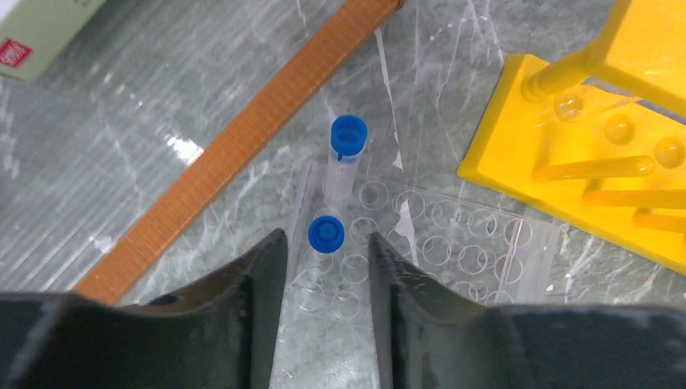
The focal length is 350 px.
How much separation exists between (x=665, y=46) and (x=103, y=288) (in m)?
0.26

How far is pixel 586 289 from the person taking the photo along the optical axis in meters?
0.21

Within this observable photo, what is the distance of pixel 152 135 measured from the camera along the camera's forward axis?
0.669ft

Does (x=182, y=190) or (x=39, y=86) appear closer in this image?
(x=182, y=190)

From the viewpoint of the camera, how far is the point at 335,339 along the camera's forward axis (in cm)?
20.8

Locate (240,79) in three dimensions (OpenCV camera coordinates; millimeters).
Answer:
(-60, -68, 204)

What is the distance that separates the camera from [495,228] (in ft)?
0.68

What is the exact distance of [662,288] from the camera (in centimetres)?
21.1

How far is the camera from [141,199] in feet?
0.67

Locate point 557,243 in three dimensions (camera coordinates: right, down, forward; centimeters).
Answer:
(13.0, 2.8, 21.0)

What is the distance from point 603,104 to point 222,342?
0.23 m

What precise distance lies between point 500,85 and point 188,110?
18.3cm

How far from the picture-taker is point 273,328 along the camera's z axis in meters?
0.11

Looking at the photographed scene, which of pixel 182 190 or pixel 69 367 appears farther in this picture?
pixel 182 190

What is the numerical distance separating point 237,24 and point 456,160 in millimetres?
152

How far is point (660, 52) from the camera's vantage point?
0.12 m

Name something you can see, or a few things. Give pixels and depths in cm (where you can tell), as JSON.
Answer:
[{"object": "clear rack", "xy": [452, 242]}, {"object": "blue-capped tube", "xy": [326, 235], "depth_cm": 12.2}]
